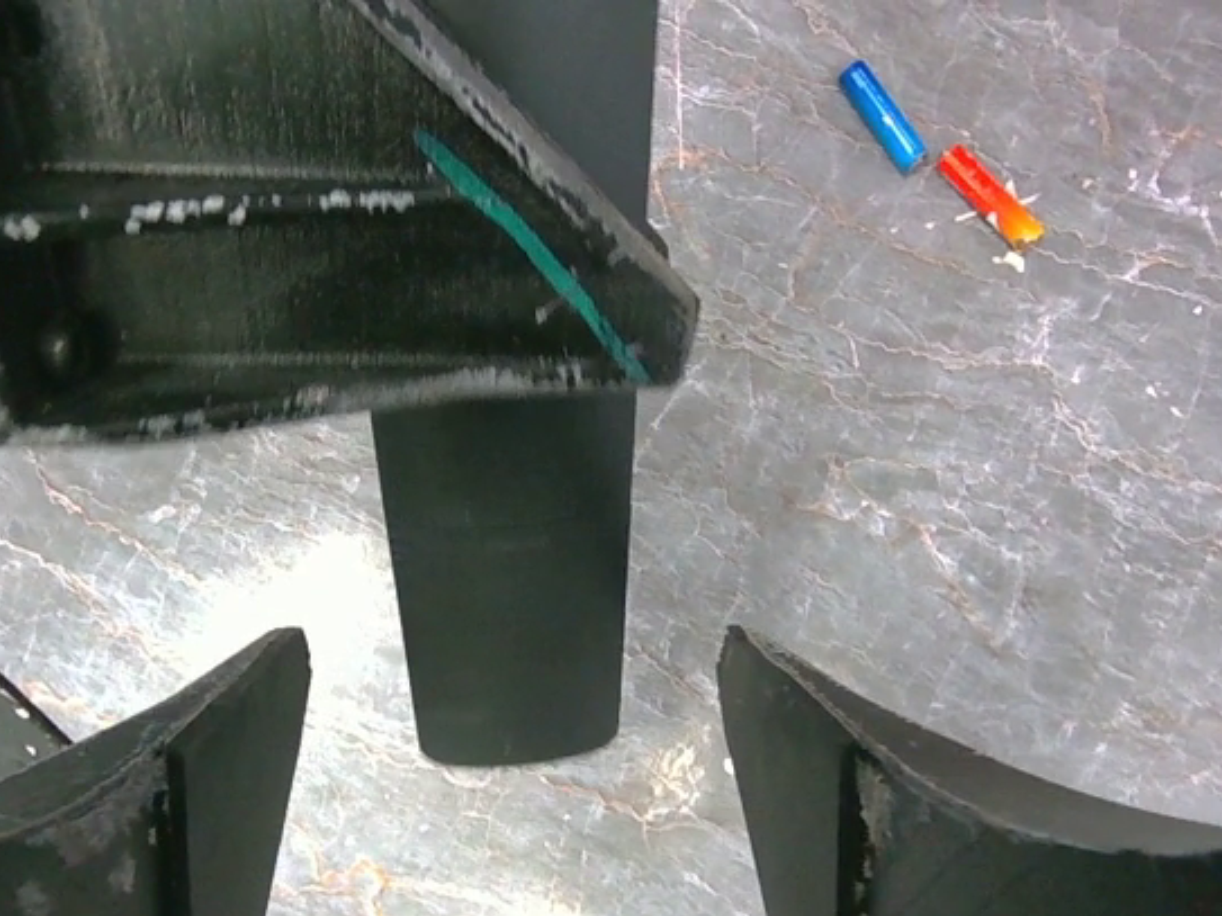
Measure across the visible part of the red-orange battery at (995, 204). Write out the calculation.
Real span ≈ 4.4 cm
Edge pixels: (944, 153), (1033, 242)
Span in pixels = √((1033 − 944)² + (242 − 153)²) = 126 px
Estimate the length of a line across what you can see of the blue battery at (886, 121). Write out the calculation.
Real span ≈ 4.2 cm
Edge pixels: (848, 69), (917, 163)
Span in pixels = √((917 − 848)² + (163 − 69)²) = 117 px
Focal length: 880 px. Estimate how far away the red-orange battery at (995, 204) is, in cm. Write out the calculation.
Depth = focal length × real span ÷ span in pixels = 880 × 4.4 ÷ 126 = 30.7 cm
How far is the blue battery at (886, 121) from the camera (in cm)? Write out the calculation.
Depth = focal length × real span ÷ span in pixels = 880 × 4.2 ÷ 117 = 31.6 cm
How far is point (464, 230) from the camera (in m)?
0.099
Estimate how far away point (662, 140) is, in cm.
32.2
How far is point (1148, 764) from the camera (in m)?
0.290
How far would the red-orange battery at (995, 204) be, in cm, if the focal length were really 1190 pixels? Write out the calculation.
Depth = focal length × real span ÷ span in pixels = 1190 × 4.4 ÷ 126 = 41.6 cm
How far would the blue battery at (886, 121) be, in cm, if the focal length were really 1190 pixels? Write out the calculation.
Depth = focal length × real span ÷ span in pixels = 1190 × 4.2 ÷ 117 = 42.7 cm
